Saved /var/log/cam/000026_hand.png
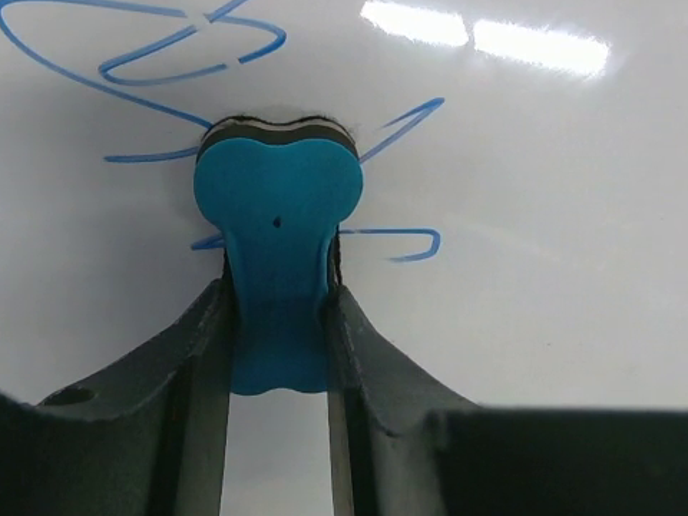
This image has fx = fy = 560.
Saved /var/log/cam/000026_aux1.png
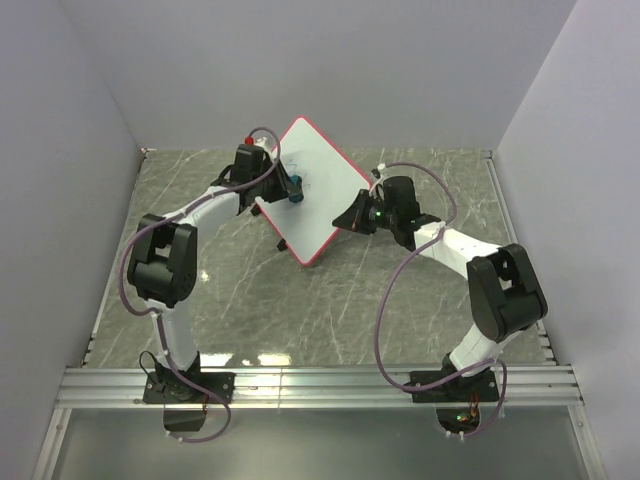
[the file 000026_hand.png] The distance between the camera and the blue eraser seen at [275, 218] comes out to 12.1 centimeters.
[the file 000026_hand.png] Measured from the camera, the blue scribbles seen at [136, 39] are 12.4 centimeters away.
